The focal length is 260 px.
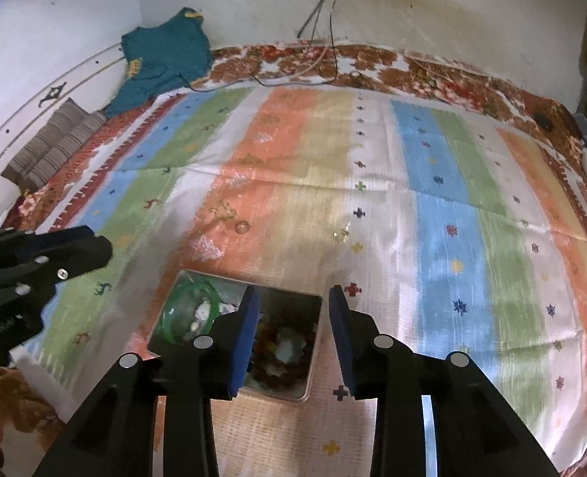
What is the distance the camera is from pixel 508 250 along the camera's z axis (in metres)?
0.29

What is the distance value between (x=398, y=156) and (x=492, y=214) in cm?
20.0

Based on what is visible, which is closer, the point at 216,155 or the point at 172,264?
the point at 172,264

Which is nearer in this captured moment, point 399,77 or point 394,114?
point 394,114

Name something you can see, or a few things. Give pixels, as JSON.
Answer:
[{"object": "red bead bracelet", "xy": [275, 347]}]

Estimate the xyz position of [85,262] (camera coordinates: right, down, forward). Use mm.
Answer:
(-107, 13, 98)

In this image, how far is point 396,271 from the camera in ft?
0.94

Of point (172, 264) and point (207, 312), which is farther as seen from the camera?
point (172, 264)

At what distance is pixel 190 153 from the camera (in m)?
0.45

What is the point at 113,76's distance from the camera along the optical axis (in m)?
0.72

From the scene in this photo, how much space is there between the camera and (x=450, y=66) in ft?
2.15

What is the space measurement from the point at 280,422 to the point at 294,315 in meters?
0.11

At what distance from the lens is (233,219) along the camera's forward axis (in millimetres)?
348

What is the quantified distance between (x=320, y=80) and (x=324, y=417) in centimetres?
78.9

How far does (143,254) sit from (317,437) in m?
0.31

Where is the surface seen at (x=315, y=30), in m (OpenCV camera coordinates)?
(0.081, -0.812, 0.748)

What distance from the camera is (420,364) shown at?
0.07 metres

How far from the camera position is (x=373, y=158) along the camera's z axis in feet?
1.36
